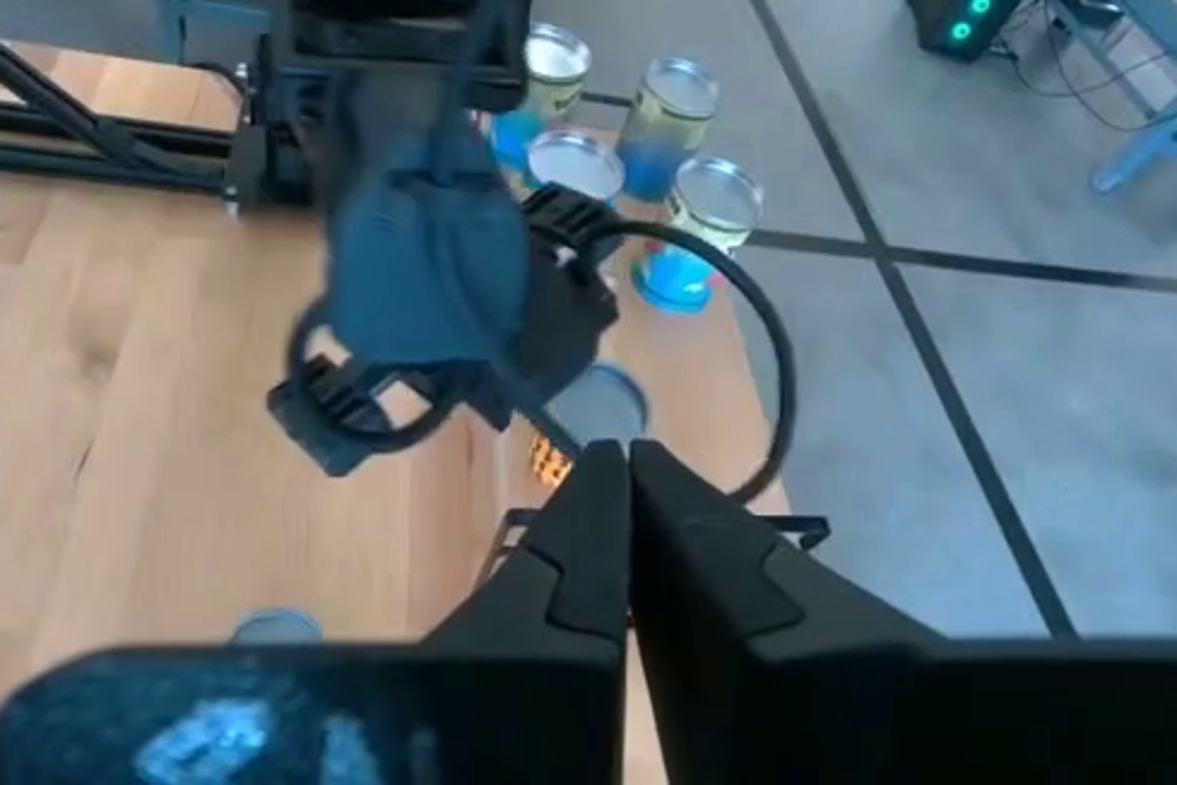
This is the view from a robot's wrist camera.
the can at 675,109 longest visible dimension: 120 millimeters
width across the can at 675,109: 61 millimeters
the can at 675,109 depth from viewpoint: 618 millimeters
